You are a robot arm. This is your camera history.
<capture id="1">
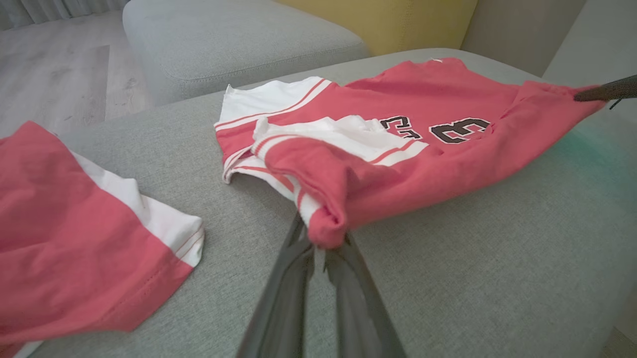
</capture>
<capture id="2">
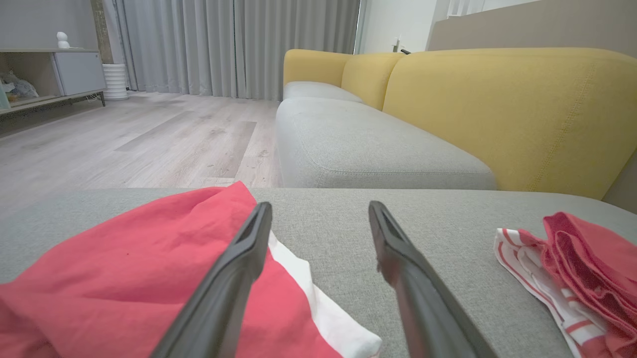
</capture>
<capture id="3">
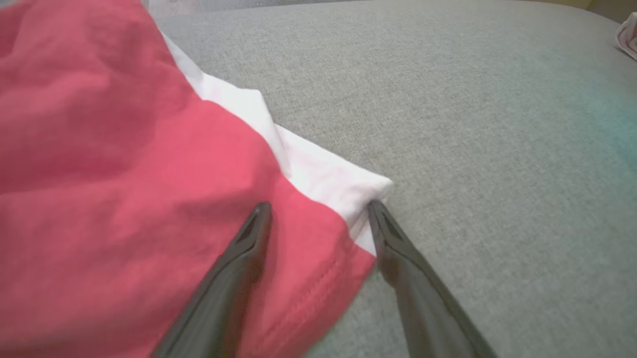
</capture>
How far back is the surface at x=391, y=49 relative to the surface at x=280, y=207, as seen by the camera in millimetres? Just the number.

88

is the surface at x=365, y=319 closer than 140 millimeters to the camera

yep

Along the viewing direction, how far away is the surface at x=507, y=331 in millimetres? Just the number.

93

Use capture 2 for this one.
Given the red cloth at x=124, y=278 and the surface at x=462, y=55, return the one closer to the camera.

red cloth at x=124, y=278

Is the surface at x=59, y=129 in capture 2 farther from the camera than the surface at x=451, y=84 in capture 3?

yep

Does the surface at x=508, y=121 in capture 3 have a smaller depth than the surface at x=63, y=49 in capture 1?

yep

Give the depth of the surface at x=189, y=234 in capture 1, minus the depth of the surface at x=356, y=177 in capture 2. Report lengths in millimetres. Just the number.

-401

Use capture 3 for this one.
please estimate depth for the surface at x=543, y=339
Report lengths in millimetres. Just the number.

94

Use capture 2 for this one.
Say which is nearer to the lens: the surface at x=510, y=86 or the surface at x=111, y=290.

surface at x=111, y=290

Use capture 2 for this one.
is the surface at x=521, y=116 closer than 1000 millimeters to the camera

yep

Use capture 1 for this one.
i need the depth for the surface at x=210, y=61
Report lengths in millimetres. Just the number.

514

